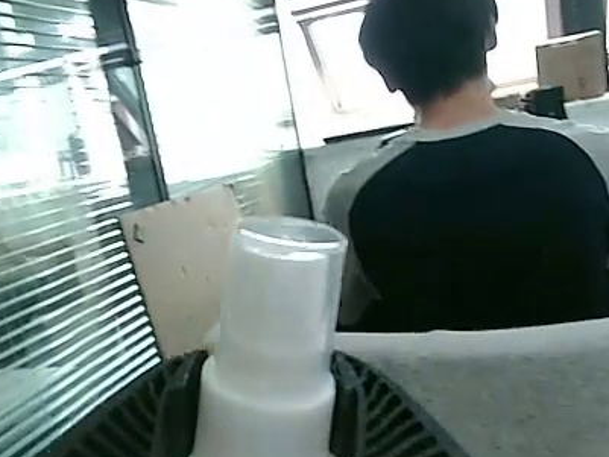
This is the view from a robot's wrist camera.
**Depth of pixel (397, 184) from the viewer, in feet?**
Around 3.0 feet

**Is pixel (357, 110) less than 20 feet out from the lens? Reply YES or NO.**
YES

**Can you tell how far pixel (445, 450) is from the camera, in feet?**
Around 0.3 feet

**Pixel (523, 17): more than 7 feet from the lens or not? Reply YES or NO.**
YES

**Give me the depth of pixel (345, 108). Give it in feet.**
Around 9.3 feet

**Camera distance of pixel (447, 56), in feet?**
Around 3.0 feet

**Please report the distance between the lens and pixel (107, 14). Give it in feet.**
Around 4.7 feet

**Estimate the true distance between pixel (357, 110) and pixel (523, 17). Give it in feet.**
Around 2.3 feet

